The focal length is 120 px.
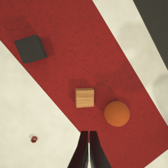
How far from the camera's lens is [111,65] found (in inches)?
11.51

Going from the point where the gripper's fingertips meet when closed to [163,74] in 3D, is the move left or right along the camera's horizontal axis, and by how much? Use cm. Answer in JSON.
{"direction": "right", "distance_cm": 20.2}

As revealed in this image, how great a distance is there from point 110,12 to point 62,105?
236 millimetres

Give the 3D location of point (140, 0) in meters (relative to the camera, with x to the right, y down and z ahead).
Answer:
(0.429, -0.634, 0.938)

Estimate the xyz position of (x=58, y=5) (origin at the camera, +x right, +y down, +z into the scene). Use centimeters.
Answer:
(-5.3, -16.0, 25.1)

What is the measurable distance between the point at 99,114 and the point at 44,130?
0.139m

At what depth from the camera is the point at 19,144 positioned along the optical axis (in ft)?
0.960

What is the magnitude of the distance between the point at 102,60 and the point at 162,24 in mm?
1020

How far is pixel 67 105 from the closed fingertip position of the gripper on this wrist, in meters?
0.174

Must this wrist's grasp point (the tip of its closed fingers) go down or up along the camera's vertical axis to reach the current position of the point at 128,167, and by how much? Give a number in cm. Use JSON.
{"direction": "down", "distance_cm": 18.8}

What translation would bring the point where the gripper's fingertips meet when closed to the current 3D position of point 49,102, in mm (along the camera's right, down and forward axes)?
(-85, -12, 160)

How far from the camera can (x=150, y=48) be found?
0.300 m

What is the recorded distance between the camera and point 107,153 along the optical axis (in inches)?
13.25

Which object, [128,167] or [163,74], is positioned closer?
[163,74]

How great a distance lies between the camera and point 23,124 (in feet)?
0.935

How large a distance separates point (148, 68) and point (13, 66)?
314 millimetres

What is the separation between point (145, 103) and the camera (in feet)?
1.071

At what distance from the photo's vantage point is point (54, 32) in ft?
0.852

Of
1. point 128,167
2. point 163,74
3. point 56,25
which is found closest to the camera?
point 56,25

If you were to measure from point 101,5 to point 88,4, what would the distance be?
1.09 inches

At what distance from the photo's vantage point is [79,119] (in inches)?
12.00

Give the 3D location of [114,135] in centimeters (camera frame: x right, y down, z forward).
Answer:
(8.2, 13.7, 33.0)

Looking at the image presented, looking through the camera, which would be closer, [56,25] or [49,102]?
[56,25]

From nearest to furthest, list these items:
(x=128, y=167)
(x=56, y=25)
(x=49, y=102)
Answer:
(x=56, y=25) < (x=49, y=102) < (x=128, y=167)

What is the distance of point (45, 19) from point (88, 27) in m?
0.090

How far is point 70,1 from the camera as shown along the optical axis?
0.254m
